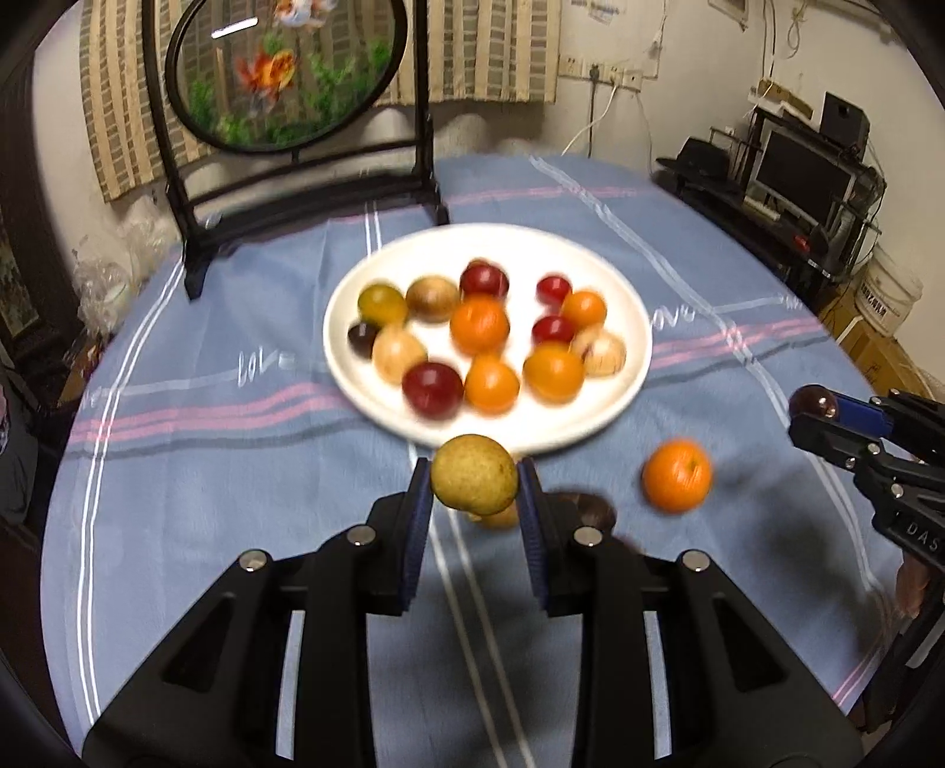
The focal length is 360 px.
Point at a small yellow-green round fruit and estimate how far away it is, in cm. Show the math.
Pixel: (473, 475)
Edge pixels: (464, 511), (487, 437)
Size in pixels = √((487 − 464)² + (511 − 437)²) = 77 px
Actual size ≈ 2.5 cm
Depth = focal length × actual size / size in pixels = 360 × 2.5 / 77 = 11.7 cm
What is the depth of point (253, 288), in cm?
34.2
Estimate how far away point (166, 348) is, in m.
0.284
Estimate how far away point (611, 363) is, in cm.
24.2
